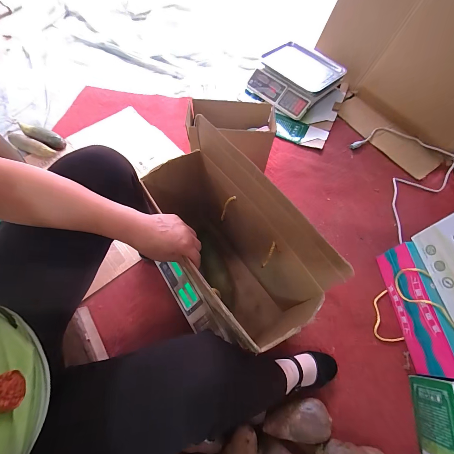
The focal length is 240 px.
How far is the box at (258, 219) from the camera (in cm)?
49.2
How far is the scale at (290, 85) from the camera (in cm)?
111.9
